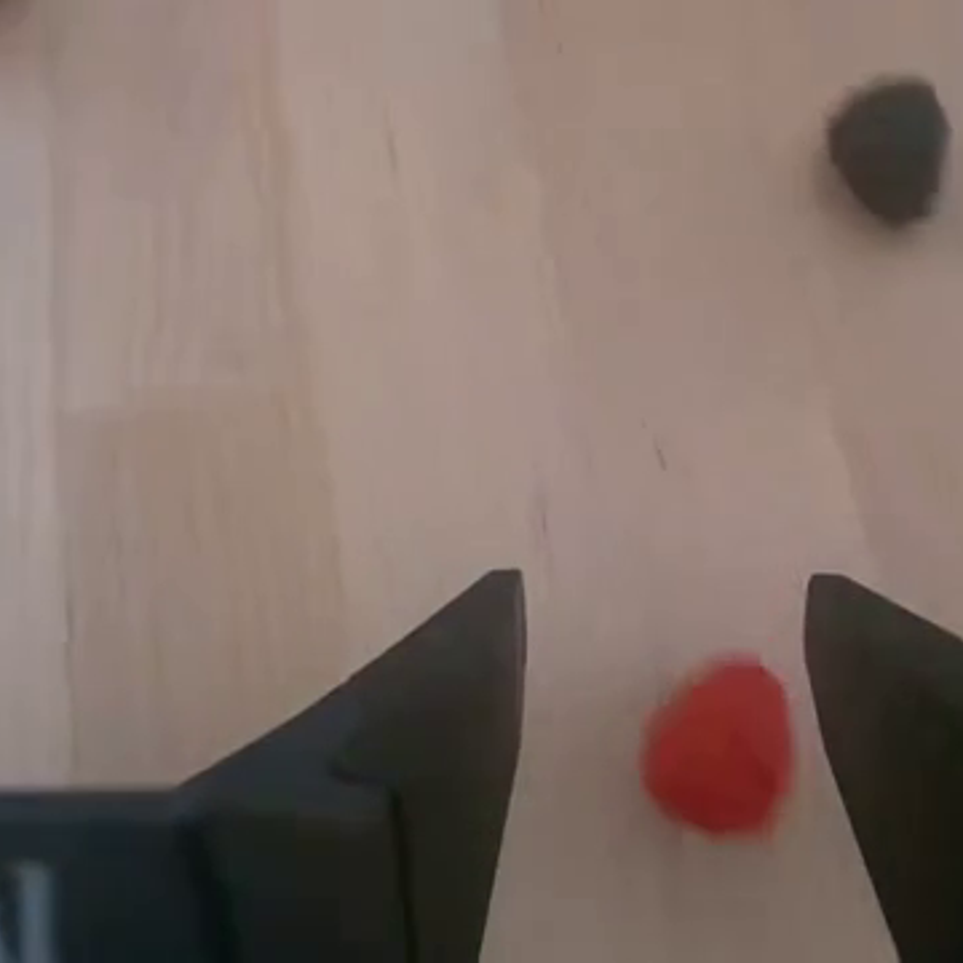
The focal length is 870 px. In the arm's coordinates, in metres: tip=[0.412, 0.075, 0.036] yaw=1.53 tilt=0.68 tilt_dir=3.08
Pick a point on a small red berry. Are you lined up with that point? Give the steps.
Small red berry: at (718, 744)
Where the gripper would land, going straight down: (653, 662)
Offset right in the picture: about 0.009 m
Offset up in the picture: about -0.015 m
Picture right, in the arm's axes = (cos(yaw), sin(yaw)) = (cos(1.53), sin(1.53)) = (0.041, 0.999)
Picture up, in the arm's axes = (-sin(yaw), cos(yaw)) = (-0.999, 0.041)
Move = offset right * picture right + offset up * picture up = 0.009 * (0.041, 0.999) + (-0.015) * (-0.999, 0.041) = (0.015, 0.008) m
Target = tip + move = (0.412, 0.075) + (0.015, 0.008) = (0.427, 0.083) m
Distance to move = sqrt(0.015^2 + 0.008^2) = 0.017 m
Lined up (within 0.02 m)? 0.017 < 0.02, so yes
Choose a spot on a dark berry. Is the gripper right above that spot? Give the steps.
Dark berry: at (892, 148)
Where the gripper would land, going straight down: (653, 662)
Offset right in the picture: about 0.046 m
Offset up in the picture: about 0.095 m
Picture right, in the arm's axes = (cos(yaw), sin(yaw)) = (cos(1.53), sin(1.53)) = (0.041, 0.999)
Picture up, in the arm's axes = (-sin(yaw), cos(yaw)) = (-0.999, 0.041)
Move = offset right * picture right + offset up * picture up = 0.046 * (0.041, 0.999) + 0.095 * (-0.999, 0.041) = (-0.093, 0.050) m
Target = tip + move = (0.412, 0.075) + (-0.093, 0.050) = (0.319, 0.125) m
Distance to move = sqrt((-0.093)^2 + 0.050^2) = 0.106 m
Lined up (within 0.02 m)? 0.106 >= 0.02, so no
